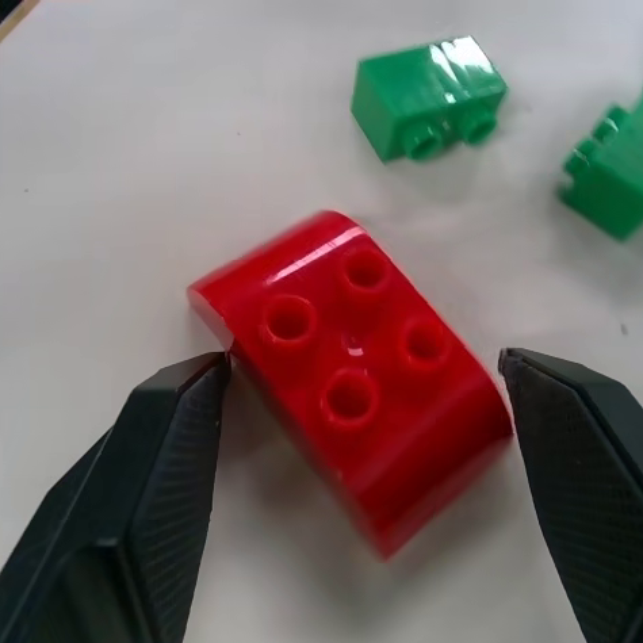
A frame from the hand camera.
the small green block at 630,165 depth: 5.0 inches
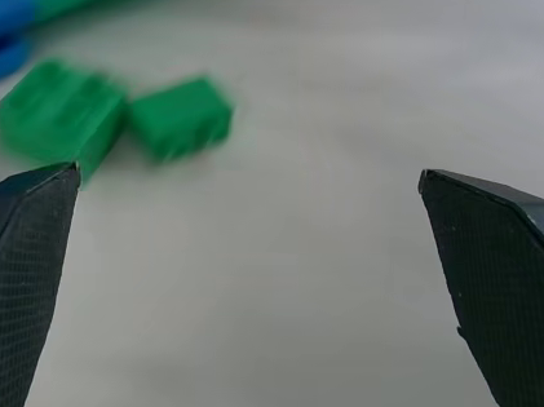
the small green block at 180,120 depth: 6.4 inches
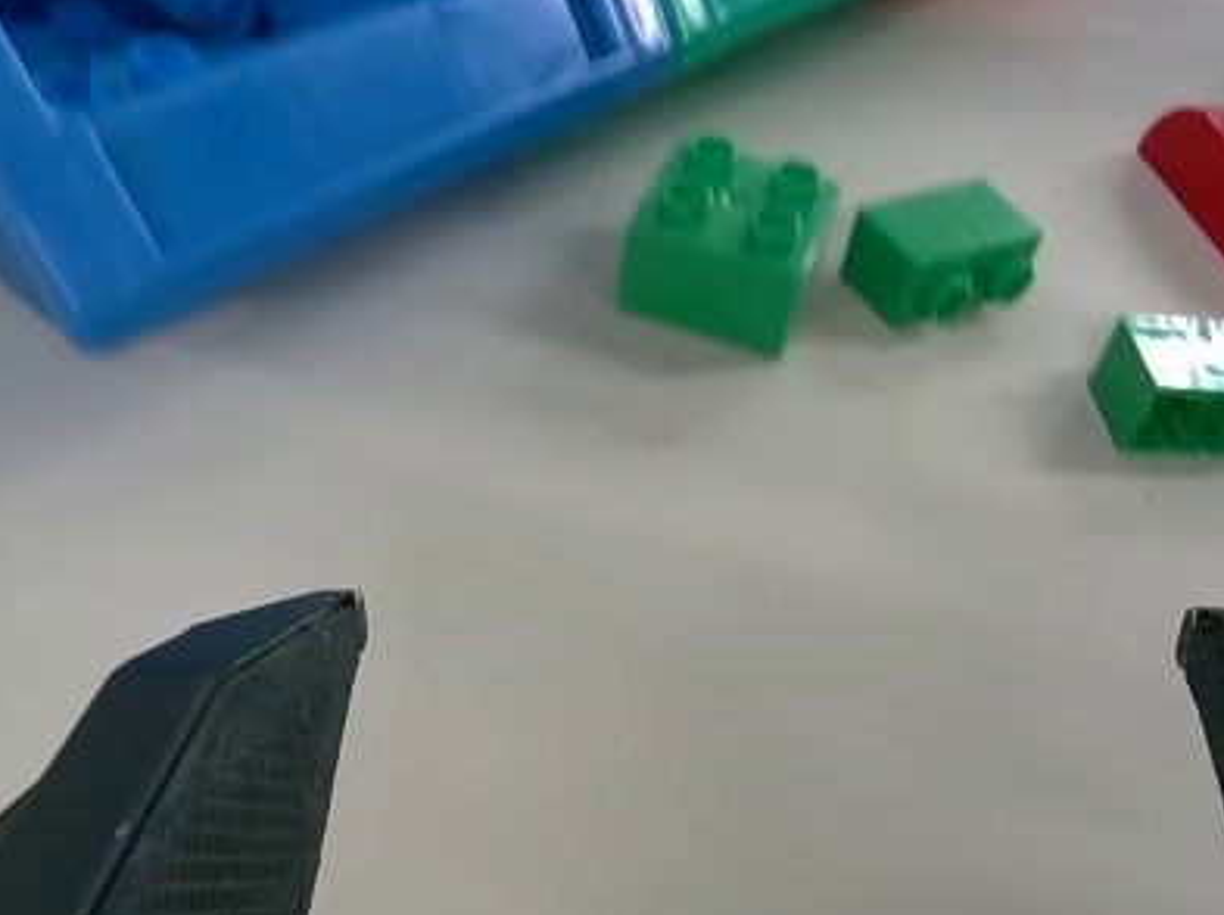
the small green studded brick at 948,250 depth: 8.5 inches
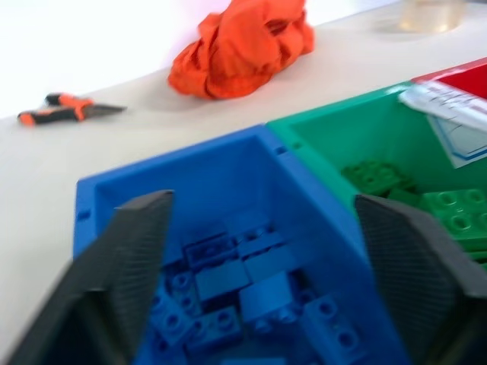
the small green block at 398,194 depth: 8.5 inches
